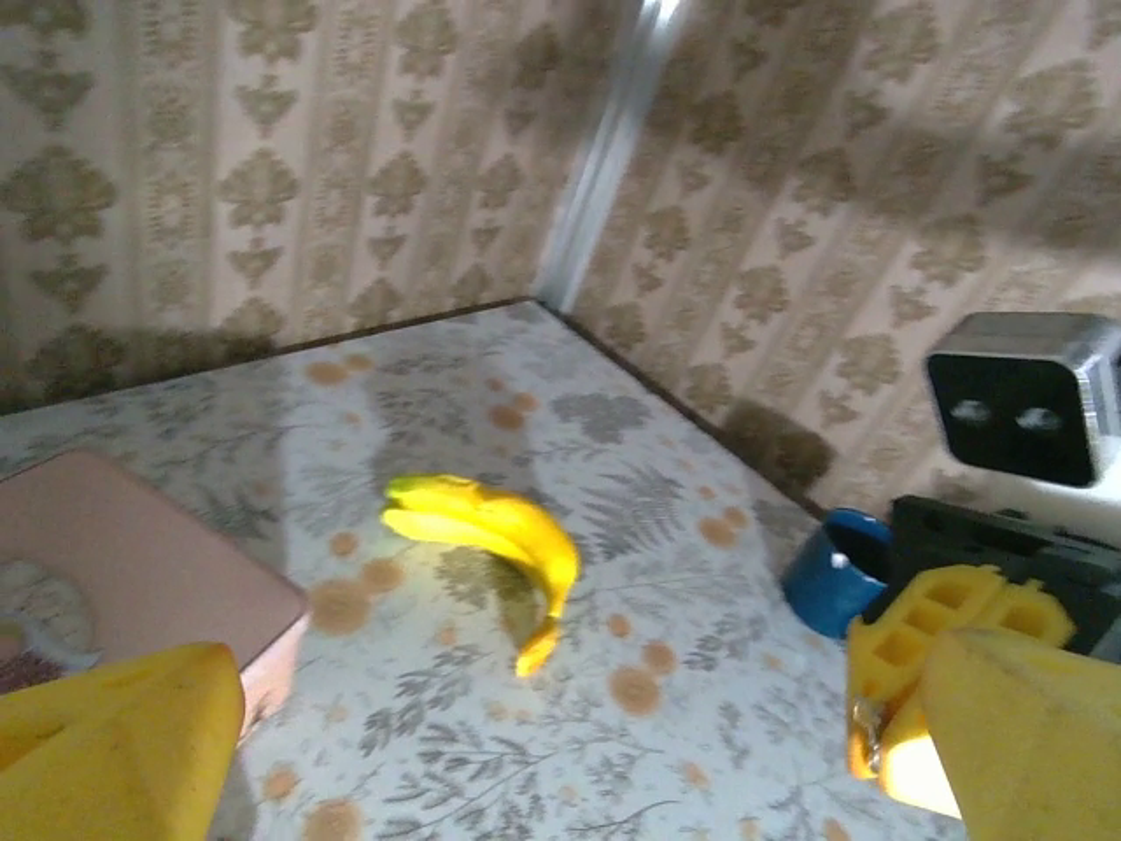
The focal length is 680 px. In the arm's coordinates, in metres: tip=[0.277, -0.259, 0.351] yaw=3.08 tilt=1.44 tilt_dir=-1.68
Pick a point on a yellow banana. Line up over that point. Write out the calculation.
Yellow banana: at (491, 535)
Spot straight below the gripper: below the picture
Offset right in the picture ≈ 0.031 m
Offset up in the picture ≈ 0.325 m
Picture right, in the arm's axes = (cos(yaw), sin(yaw)) = (cos(3.08), sin(3.08)) = (-0.998, 0.062)
Picture up, in the arm's axes = (-sin(yaw), cos(yaw)) = (-0.062, -0.998)
Move = offset right × picture right + offset up × picture up = 0.031 × (-0.998, 0.062) + 0.325 × (-0.062, -0.998) = (-0.051, -0.322) m
Goal = tip + move = (0.277, -0.259) + (-0.051, -0.322) = (0.226, -0.581) m
Length of the move = √((-0.051)² + (-0.322)²) = 0.326 m
Lined up before moving (within 0.02 m)? 0.326 ≥ 0.02, so no
